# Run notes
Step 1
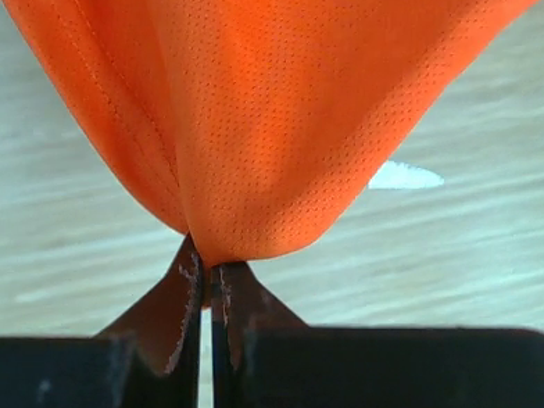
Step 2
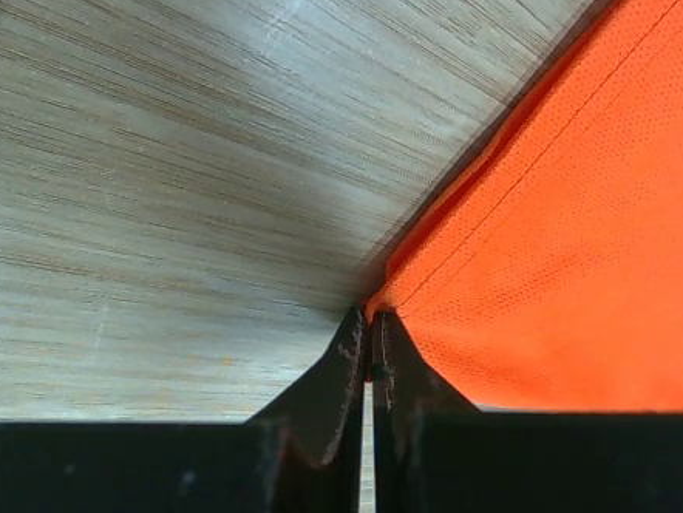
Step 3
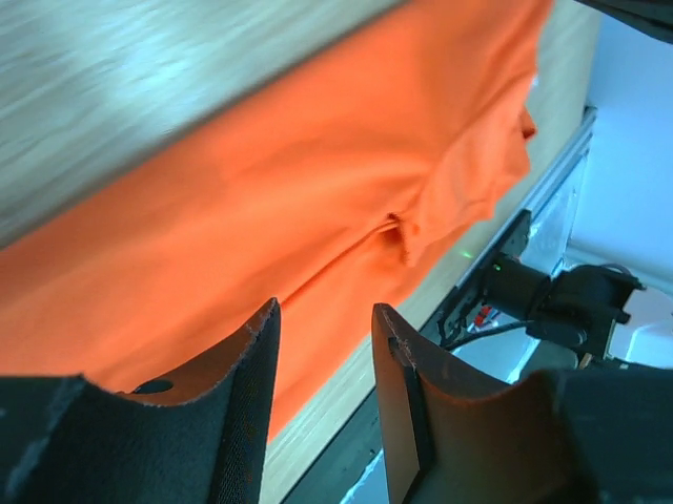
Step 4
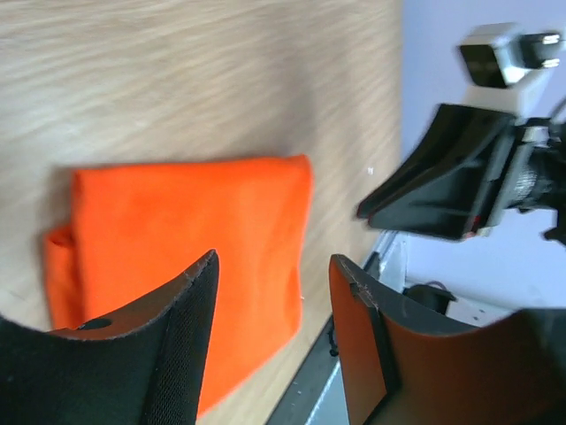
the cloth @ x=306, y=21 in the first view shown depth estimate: 14.2 cm
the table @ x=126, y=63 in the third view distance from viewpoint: 14.4 cm
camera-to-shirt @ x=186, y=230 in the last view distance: 22.3 cm
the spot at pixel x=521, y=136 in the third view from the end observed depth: 12.8 cm
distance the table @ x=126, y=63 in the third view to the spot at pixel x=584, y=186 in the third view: 73.3 cm
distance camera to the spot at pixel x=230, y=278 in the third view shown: 20.9 cm
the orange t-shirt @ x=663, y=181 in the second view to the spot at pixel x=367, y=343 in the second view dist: 9.6 cm
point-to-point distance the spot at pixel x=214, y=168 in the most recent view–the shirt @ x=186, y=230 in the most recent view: 5.1 cm
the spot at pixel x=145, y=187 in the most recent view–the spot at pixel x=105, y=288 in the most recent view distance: 6.0 cm
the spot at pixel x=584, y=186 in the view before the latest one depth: 68.8 cm
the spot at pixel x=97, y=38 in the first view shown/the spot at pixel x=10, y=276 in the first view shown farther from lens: the spot at pixel x=10, y=276 in the first view shown
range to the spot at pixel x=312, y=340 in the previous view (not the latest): 28.5 cm
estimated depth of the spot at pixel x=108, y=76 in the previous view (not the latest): 14.1 cm
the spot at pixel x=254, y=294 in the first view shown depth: 10.1 cm
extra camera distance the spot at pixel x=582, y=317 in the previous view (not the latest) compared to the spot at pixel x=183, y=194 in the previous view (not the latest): 23.3 cm
